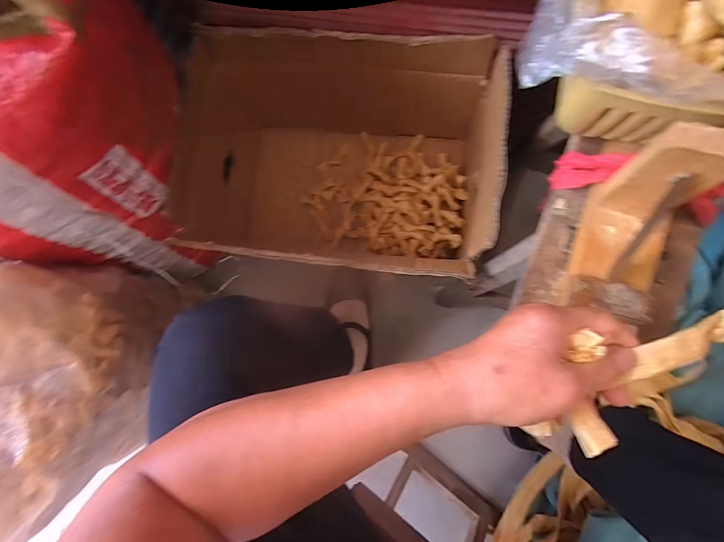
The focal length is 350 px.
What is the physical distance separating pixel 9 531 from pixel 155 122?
1.511 feet

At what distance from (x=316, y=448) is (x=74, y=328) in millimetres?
364

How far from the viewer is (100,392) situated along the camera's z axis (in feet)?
1.322

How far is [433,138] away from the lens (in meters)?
0.685

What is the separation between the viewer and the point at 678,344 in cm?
21.3

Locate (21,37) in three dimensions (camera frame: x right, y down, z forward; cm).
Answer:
(-25.7, -17.6, 26.7)

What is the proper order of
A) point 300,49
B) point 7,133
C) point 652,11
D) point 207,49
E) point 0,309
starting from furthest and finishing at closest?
point 300,49 > point 207,49 > point 0,309 > point 7,133 > point 652,11

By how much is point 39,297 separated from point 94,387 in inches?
5.00

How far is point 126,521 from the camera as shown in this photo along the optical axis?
7.16 inches

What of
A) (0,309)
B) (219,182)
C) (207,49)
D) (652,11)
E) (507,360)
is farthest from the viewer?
(219,182)

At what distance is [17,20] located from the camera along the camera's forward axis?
0.890ft

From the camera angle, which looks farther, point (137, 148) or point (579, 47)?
point (137, 148)

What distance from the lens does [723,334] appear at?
0.216 m

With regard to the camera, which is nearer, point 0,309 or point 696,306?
point 0,309

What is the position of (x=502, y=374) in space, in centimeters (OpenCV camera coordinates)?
(8.1, 5.9, 20.3)

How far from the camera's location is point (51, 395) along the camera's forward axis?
388 mm

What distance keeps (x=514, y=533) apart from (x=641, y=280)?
1.657 feet

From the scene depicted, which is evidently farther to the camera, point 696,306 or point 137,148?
point 696,306

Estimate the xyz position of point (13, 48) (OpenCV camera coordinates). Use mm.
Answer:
(-258, -165, 262)

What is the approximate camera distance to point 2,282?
0.391m

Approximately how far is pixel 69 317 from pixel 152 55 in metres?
0.319

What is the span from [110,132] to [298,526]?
0.431 metres

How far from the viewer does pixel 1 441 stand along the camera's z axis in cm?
35.6
